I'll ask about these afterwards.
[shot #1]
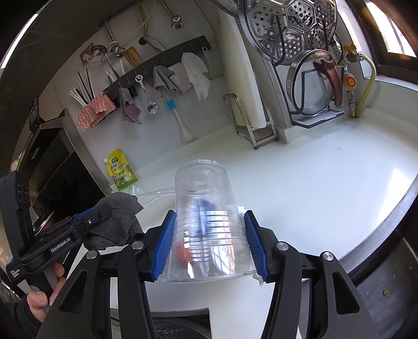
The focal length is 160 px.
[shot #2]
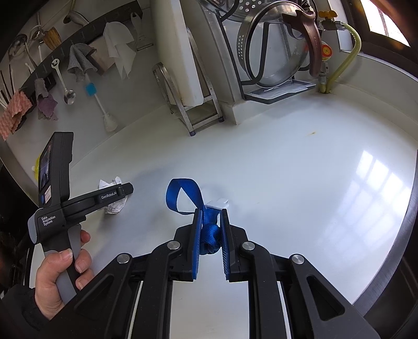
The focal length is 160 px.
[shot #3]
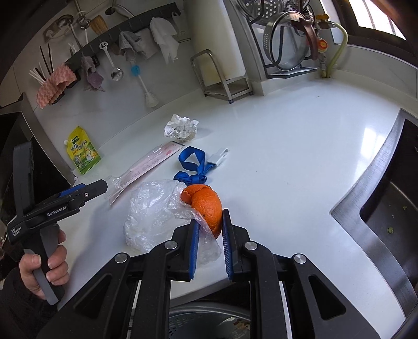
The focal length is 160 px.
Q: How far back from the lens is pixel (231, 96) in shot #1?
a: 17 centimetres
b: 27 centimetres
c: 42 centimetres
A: c
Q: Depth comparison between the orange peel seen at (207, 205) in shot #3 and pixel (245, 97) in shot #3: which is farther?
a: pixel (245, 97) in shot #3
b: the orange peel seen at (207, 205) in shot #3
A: a
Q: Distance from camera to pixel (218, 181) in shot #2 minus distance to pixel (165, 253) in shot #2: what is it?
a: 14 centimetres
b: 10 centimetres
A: a
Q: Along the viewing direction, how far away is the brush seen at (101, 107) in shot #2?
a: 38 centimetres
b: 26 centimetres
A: a
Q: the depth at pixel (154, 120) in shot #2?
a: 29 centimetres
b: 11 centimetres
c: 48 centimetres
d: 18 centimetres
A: c
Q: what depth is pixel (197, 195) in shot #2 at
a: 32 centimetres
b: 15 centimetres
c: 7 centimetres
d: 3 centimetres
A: b
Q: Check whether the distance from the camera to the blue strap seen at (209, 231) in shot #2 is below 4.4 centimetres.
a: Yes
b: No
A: b
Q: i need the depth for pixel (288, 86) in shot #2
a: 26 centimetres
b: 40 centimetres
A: a
